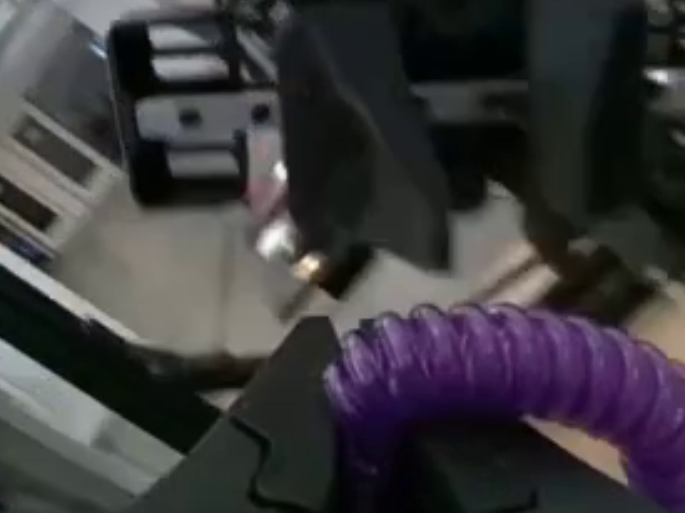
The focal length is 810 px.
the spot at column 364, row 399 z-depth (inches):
3.1
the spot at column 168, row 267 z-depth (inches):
159.9
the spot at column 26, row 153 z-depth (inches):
154.9
